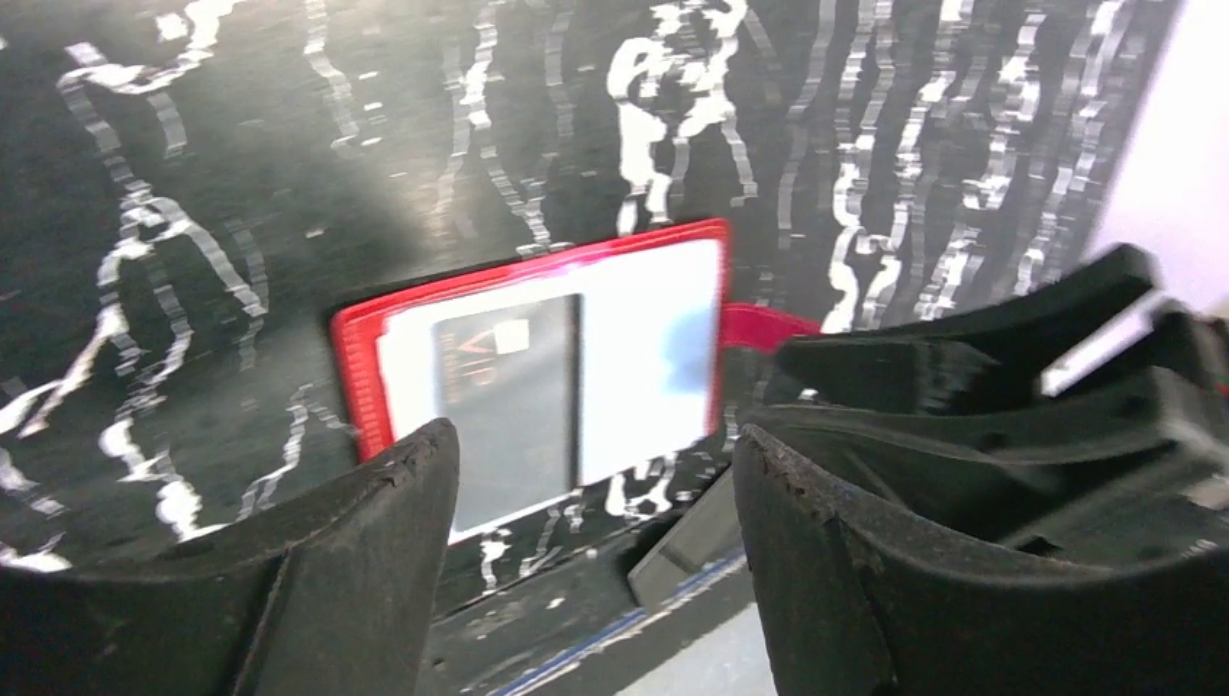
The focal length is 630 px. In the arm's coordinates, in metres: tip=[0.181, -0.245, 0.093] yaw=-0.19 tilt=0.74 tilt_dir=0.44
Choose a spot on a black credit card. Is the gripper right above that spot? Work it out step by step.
Black credit card: at (505, 348)
Going straight down, the gripper lands at: (468, 331)
Error right in the image ≈ 0.012 m
Error up in the image ≈ -0.009 m
Image right, in the arm's axes = (cos(yaw), sin(yaw)) = (cos(-0.19), sin(-0.19)) = (0.982, -0.189)
Image up, in the arm's axes = (-sin(yaw), cos(yaw)) = (0.189, 0.982)
Move = error right × image right + error up × image up = 0.012 × (0.982, -0.189) + (-0.009) × (0.189, 0.982) = (0.010, -0.011) m
Target = tip + move = (0.181, -0.245) + (0.010, -0.011) = (0.191, -0.256) m
Length of the move = √(0.010² + (-0.011)²) = 0.015 m
Lined up (within 0.02 m)? 0.015 < 0.02, so yes
